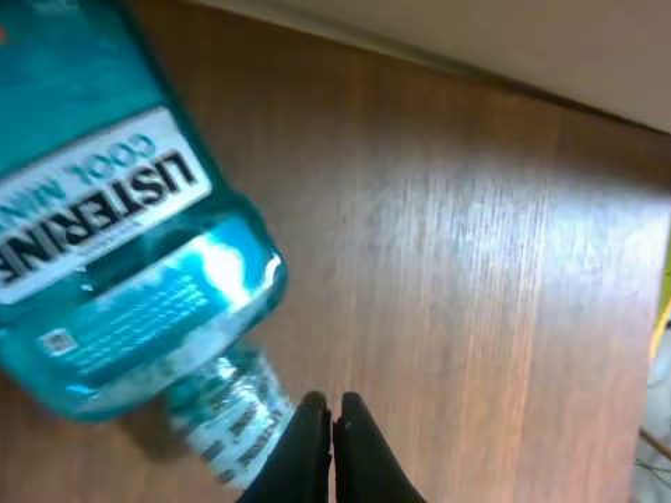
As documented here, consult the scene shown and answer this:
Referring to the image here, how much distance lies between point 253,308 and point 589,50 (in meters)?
0.149

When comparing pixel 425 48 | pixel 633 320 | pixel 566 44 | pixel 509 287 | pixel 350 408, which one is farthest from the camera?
pixel 633 320

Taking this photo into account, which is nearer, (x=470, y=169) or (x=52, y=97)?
(x=52, y=97)

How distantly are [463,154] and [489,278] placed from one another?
0.187 ft

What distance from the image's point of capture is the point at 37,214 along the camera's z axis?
0.108 meters

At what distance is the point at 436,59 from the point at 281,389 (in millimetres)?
148

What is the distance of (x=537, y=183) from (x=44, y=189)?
7.72 inches

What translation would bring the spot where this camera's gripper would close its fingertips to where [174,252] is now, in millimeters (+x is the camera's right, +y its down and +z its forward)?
(-41, -34, 22)

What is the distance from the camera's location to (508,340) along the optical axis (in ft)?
0.700

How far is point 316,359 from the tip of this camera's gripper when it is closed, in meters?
0.082

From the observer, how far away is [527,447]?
0.224 m

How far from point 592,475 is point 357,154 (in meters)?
0.216

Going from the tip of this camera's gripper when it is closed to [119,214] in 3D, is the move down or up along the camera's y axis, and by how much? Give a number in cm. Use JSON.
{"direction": "up", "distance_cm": 4.4}

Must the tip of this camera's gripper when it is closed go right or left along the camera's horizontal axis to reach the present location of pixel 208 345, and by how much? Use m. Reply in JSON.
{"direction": "left", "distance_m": 0.034}

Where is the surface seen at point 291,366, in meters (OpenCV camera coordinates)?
(-0.017, 0.044, 0.172)

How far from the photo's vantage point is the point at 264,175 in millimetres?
163

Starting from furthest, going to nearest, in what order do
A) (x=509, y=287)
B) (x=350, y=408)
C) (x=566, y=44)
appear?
(x=509, y=287)
(x=566, y=44)
(x=350, y=408)

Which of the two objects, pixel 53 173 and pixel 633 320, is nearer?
pixel 53 173

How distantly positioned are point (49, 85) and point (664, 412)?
1259 millimetres

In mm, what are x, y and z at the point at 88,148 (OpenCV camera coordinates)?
(-60, -25, 109)

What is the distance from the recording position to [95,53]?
0.364 ft

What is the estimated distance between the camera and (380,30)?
0.553ft

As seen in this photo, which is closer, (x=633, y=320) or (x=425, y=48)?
(x=425, y=48)

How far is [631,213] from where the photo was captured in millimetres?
240

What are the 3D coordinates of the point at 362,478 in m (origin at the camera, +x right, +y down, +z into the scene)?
(0.004, 0.030, 0.060)

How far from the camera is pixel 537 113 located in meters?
0.209

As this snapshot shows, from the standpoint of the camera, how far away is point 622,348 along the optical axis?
0.245 meters
